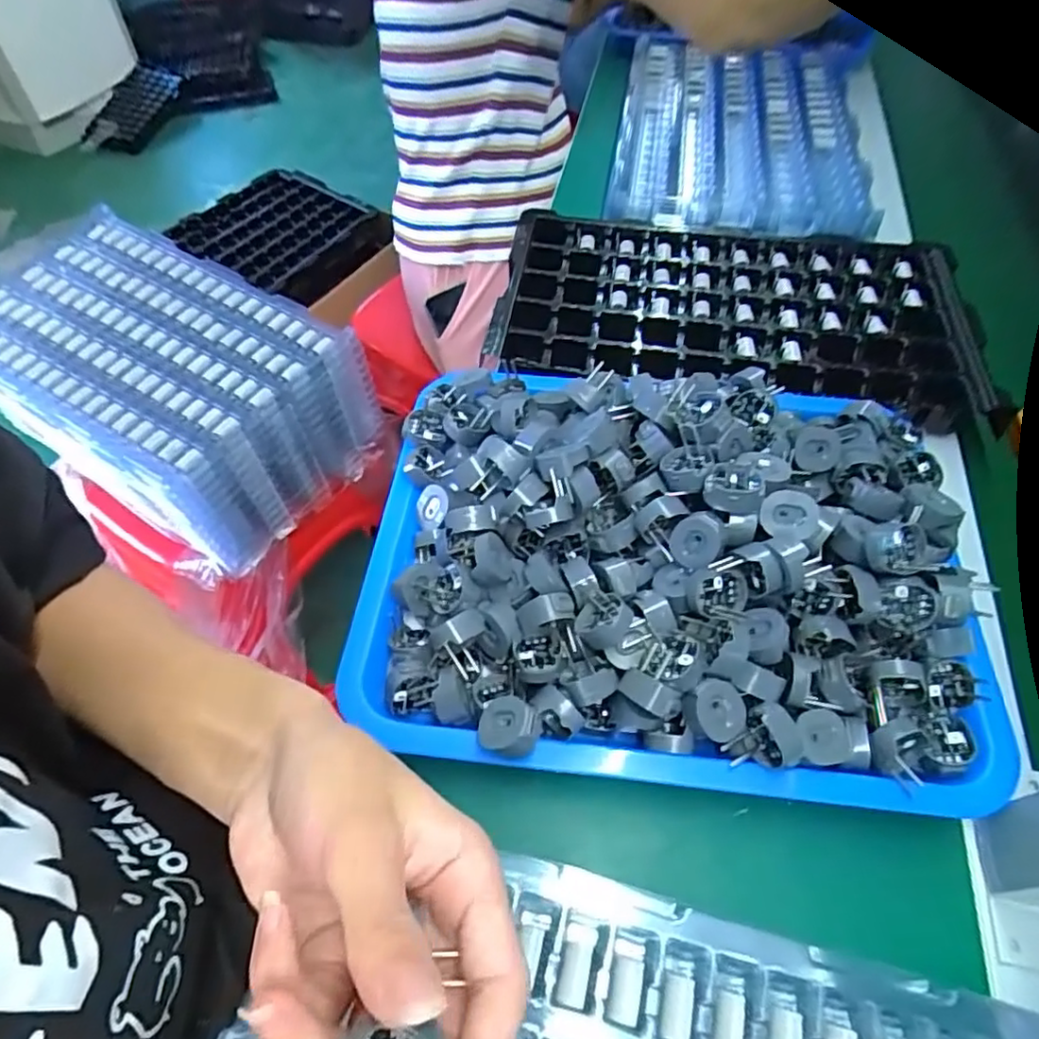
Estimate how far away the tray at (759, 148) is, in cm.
61.2
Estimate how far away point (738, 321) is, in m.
0.479
